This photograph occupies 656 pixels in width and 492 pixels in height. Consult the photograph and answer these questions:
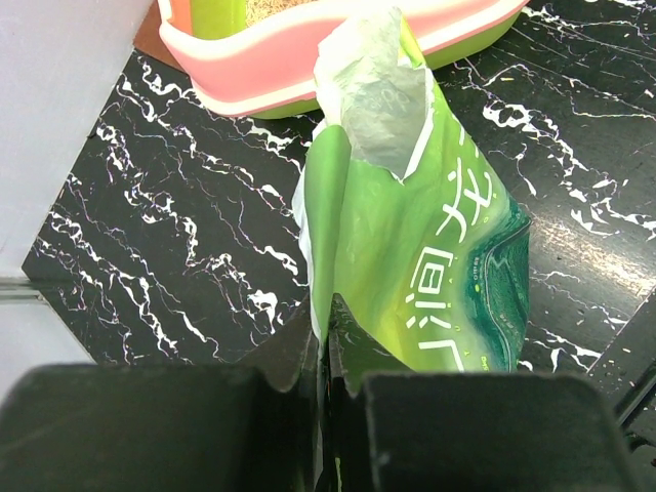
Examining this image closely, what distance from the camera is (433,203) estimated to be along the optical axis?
0.196m

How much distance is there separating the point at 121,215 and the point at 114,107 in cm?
17.1

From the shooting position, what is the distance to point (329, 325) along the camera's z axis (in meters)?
0.108

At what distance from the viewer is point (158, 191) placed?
546 millimetres

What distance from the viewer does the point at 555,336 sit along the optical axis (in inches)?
13.60

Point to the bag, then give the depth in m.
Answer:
(420, 246), 0.196 m

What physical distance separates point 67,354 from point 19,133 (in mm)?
320

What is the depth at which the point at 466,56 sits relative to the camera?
0.397m

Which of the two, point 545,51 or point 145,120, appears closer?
point 545,51

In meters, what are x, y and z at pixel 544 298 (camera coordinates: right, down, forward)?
(0.191, 0.043, 0.351)

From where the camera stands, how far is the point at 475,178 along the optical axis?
0.725ft

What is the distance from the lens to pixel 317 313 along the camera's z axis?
11.3cm

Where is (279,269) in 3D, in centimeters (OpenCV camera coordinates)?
(-5.8, 2.2, 46.0)

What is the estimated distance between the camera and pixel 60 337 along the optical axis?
59.8cm

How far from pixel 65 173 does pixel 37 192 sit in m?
0.048

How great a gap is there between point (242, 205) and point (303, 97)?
0.165 m

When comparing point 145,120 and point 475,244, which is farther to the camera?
point 145,120
